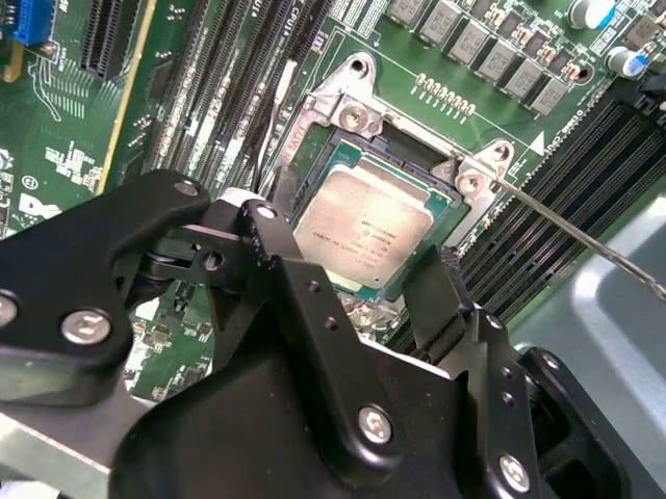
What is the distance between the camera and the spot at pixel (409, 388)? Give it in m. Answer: Estimated at 0.084 metres.
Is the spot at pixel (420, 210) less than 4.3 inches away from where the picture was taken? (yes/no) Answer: no
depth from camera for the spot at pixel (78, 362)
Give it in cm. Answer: Approximately 5.5 centimetres.
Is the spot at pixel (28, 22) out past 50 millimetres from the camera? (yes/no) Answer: yes
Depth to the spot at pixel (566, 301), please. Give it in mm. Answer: Estimated at 169 millimetres.
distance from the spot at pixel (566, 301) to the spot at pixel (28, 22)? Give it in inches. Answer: About 8.0 inches, straight-line.
